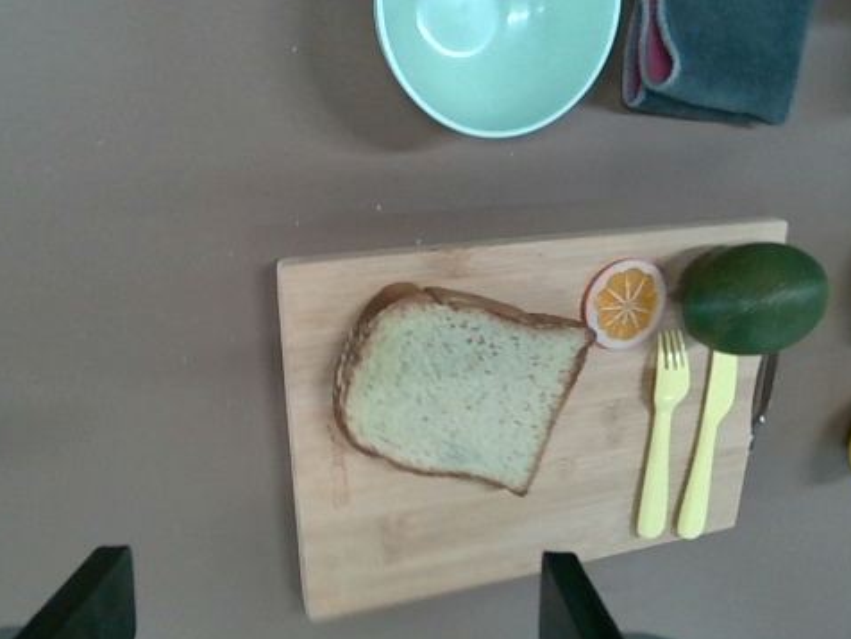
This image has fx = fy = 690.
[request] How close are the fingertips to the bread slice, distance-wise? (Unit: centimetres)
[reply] About 24.2 cm from the bread slice.
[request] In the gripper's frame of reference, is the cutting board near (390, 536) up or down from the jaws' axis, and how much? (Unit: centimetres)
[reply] Go 11.3 cm down.
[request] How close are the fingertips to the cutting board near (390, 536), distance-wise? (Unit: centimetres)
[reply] About 29.1 cm from the cutting board.
